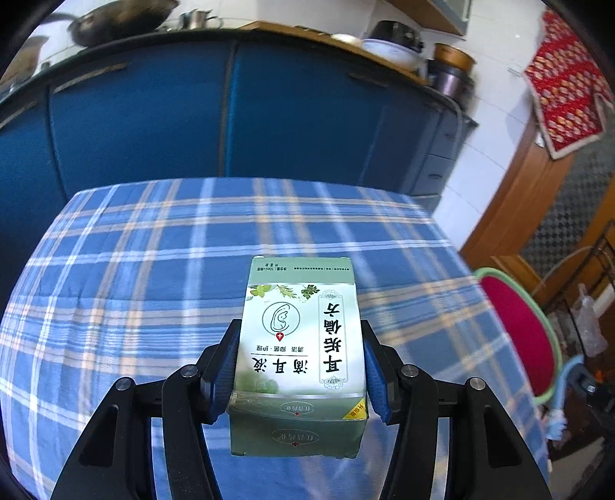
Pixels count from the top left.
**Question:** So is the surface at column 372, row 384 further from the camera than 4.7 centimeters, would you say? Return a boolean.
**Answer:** true

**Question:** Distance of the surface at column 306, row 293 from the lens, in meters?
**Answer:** 0.11 meters

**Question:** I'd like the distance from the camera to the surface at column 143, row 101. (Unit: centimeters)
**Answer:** 28 centimeters

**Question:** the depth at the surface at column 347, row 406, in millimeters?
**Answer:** 79 millimeters

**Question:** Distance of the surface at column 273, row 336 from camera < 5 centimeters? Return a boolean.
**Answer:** false

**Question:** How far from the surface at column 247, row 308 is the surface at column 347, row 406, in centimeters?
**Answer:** 6 centimeters

